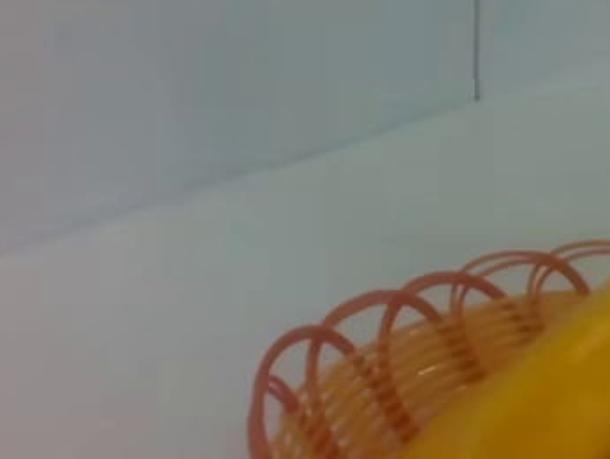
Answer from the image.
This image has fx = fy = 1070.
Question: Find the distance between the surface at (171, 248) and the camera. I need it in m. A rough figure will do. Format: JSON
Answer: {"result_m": 0.47}

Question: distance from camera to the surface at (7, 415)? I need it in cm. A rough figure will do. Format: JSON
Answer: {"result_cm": 36}

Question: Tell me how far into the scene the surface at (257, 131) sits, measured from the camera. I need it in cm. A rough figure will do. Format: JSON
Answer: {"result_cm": 55}

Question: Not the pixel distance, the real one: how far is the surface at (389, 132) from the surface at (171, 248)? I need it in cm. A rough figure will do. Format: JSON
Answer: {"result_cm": 19}

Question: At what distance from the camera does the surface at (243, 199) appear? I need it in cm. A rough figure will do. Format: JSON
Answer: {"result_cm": 52}

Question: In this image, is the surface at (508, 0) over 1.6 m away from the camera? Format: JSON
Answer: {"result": false}

